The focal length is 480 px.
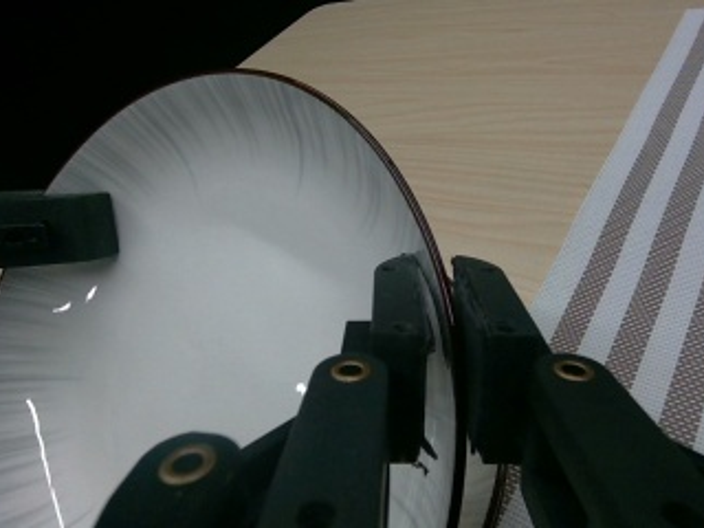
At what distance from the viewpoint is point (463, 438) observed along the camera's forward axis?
79mm

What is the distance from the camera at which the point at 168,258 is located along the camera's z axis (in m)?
0.18

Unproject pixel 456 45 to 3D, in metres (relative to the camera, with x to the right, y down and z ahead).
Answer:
(0.092, -0.193, 0.413)

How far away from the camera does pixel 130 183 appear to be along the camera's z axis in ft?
0.57

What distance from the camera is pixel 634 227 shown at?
0.700ft

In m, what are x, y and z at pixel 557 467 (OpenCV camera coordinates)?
(0.028, 0.028, 0.063)

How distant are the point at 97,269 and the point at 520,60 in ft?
1.06

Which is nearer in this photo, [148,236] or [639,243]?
[148,236]

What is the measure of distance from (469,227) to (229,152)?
143mm

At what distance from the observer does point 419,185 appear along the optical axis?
0.29 meters

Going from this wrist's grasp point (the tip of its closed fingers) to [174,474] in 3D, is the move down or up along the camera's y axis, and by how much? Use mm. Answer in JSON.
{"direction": "down", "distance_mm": 17}

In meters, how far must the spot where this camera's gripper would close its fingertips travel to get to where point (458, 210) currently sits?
0.16

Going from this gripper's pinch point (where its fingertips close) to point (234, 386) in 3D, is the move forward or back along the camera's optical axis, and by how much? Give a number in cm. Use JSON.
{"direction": "forward", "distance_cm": 5.3}

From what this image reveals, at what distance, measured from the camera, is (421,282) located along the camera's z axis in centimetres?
9.2

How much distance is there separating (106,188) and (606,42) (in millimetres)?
341

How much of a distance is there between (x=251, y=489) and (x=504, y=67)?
1.215 ft

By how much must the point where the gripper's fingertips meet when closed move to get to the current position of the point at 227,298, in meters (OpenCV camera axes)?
(-0.061, 0.005, 0.057)

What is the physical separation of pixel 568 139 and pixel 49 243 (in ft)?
0.86

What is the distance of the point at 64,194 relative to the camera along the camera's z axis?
17.4 centimetres

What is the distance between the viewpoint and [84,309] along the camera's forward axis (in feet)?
0.62

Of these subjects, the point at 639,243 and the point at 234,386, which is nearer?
the point at 234,386

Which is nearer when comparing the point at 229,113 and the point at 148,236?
the point at 229,113

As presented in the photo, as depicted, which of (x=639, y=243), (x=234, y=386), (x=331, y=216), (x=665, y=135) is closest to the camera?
(x=331, y=216)

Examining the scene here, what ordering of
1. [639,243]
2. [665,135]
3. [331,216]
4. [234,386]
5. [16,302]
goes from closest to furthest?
[331,216]
[234,386]
[16,302]
[639,243]
[665,135]

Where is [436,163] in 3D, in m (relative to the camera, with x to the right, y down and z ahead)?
(0.055, -0.064, 0.303)

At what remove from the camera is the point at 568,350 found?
185mm

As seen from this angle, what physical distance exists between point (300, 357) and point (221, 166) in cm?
6.7
